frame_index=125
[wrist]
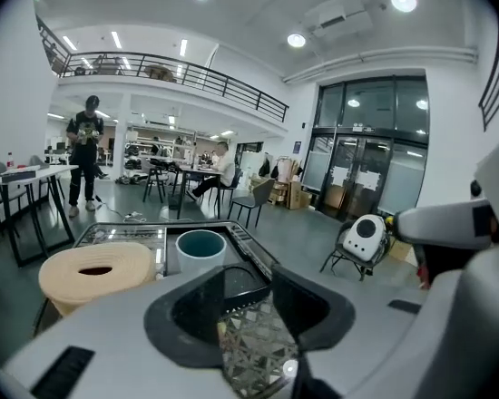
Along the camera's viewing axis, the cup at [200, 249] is twenty-four centimetres out.
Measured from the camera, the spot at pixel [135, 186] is two hundred seventy-three centimetres away.
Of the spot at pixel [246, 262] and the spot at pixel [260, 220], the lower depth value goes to the spot at pixel [246, 262].
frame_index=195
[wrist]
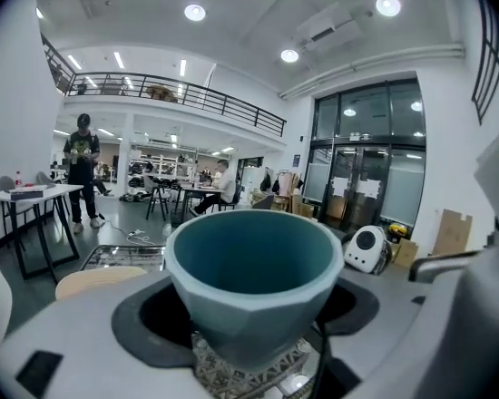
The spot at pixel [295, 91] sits four hundred fifty-two centimetres from the camera.
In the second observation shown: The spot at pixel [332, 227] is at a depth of three hundred eighty centimetres.
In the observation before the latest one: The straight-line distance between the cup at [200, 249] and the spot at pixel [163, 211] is two hundred eight centimetres.
